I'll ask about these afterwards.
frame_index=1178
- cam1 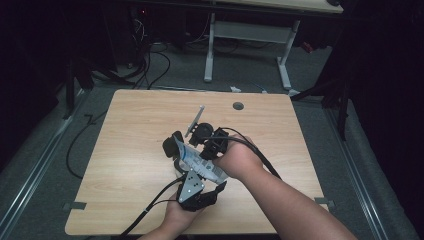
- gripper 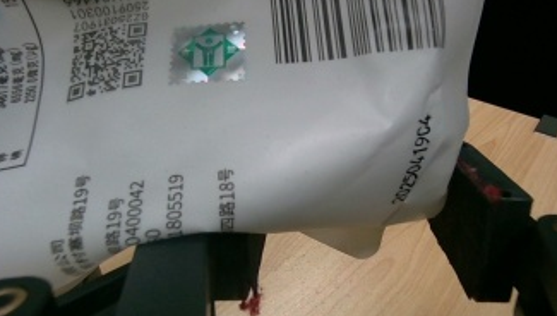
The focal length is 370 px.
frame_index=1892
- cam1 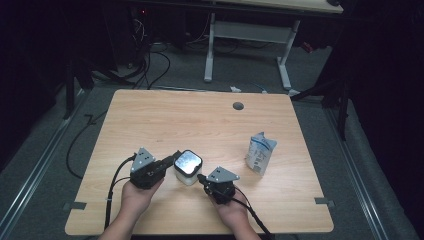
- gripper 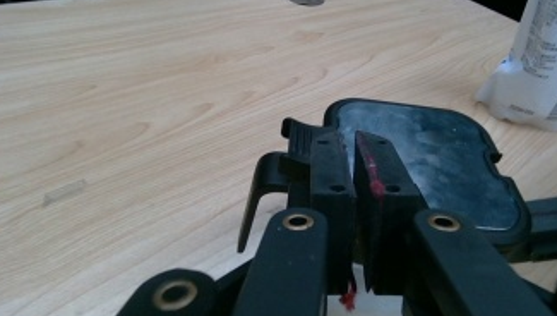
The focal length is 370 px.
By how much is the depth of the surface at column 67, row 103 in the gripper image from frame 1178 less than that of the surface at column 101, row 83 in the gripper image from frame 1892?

24.0 centimeters

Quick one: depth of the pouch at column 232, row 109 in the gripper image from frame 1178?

approx. 6.0 centimeters

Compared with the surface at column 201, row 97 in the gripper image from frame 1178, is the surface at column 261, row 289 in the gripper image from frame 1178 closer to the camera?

no

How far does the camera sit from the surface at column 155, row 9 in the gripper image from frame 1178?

approx. 6.4 centimeters

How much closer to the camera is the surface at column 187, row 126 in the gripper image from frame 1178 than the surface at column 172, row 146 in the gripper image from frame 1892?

19.8 centimeters

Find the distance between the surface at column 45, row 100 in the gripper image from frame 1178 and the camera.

approx. 6.4 centimeters

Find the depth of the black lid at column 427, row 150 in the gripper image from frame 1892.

approx. 13.9 centimeters

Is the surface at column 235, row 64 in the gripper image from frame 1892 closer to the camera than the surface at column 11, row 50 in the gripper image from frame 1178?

no

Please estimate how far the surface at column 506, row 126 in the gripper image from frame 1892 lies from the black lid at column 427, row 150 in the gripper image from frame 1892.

approx. 22.0 centimeters

